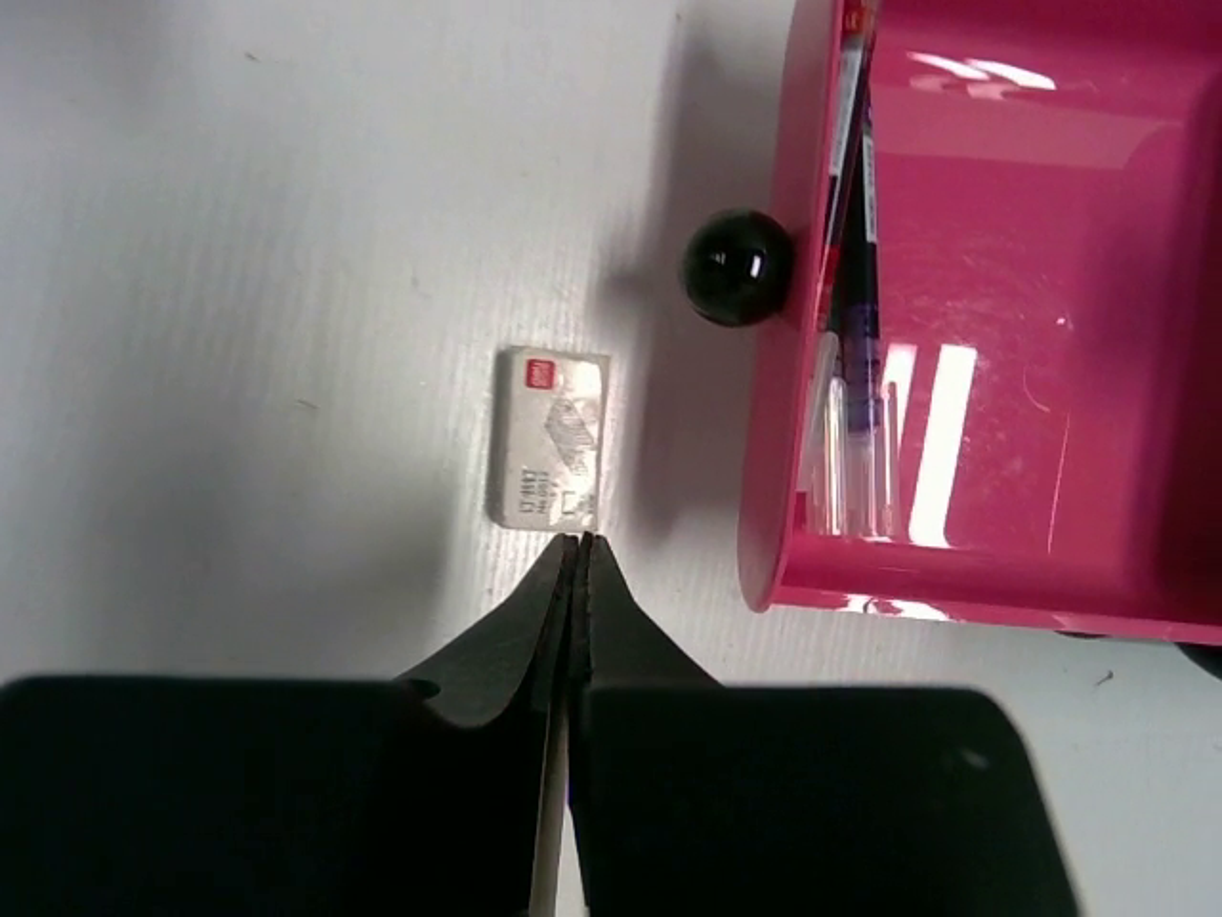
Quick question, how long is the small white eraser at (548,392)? around 5.2 centimeters
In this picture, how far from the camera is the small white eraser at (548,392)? around 22.1 centimeters
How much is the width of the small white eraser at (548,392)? around 3.2 centimeters
